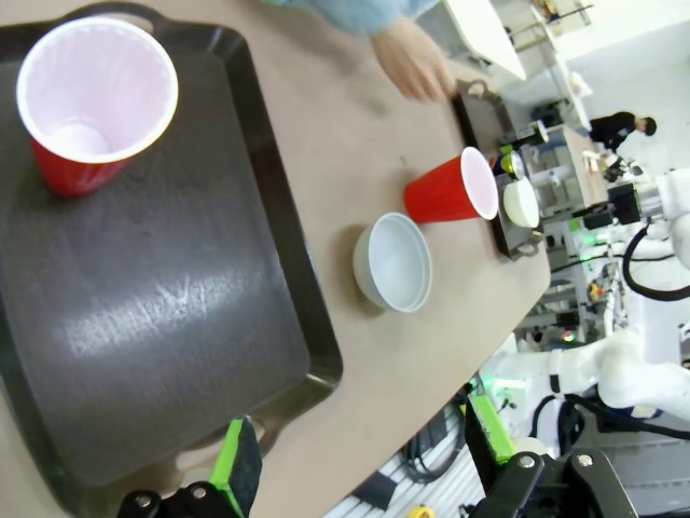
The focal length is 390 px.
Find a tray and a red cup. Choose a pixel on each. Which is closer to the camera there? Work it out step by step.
Tray: pixel (164, 315), depth ≈ 29.6 cm
Red cup: pixel (456, 191), depth ≈ 45.3 cm
Comparison: 29.6 < 45.3
Closer: tray
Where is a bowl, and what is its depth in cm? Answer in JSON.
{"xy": [391, 259], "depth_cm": 47.2}
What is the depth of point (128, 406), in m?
0.258
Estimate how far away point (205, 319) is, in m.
0.322
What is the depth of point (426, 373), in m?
0.516
